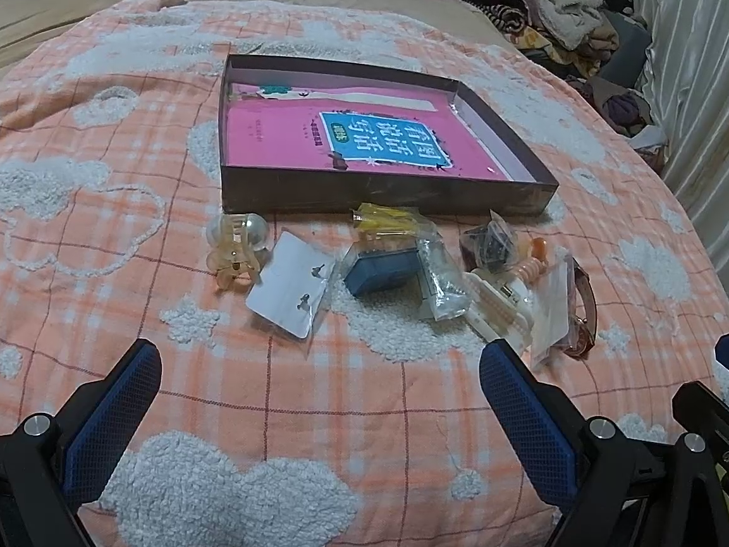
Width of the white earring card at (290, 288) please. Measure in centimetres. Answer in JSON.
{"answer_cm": 4.1}
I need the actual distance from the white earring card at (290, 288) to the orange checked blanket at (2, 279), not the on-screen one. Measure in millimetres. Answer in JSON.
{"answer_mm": 201}
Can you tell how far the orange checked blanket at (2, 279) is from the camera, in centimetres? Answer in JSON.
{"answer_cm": 20.1}
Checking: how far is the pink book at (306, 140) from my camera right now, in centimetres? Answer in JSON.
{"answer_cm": 35.1}
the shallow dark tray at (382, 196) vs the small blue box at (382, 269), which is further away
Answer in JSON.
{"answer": "shallow dark tray"}
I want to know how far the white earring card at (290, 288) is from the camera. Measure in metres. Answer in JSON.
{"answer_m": 0.228}
